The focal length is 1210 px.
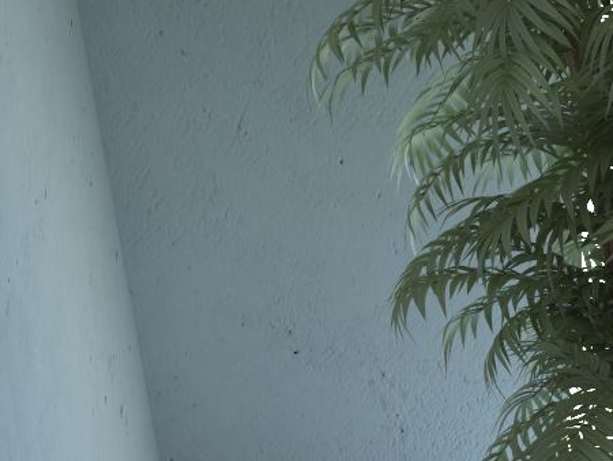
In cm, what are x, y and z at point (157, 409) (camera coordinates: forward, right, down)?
(326, -40, 48)

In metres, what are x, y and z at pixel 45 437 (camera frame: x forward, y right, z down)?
(2.18, -0.47, 0.38)

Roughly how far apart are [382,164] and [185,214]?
1.60 feet

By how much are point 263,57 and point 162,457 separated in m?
1.27

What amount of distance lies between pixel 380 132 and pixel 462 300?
0.53 metres

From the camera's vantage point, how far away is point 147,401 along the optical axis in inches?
127

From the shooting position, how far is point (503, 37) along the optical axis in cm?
159

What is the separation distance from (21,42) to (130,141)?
0.67m

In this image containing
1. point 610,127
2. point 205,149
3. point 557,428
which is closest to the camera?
point 557,428

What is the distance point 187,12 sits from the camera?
8.54ft

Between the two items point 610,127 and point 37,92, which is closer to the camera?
point 610,127

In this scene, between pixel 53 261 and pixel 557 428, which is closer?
pixel 557 428

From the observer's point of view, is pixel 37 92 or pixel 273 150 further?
pixel 273 150

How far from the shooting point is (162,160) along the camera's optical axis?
9.23ft

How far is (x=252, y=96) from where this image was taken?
8.91 feet

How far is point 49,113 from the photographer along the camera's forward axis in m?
2.32

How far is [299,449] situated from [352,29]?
162 cm

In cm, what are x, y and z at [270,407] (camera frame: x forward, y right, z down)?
(325, -10, 47)

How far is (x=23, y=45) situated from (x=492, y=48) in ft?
3.07

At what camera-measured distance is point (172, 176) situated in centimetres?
284

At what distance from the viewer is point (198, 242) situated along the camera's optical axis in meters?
2.94

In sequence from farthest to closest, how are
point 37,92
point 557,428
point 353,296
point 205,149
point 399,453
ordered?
point 399,453
point 353,296
point 205,149
point 37,92
point 557,428

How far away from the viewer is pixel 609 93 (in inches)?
61.5
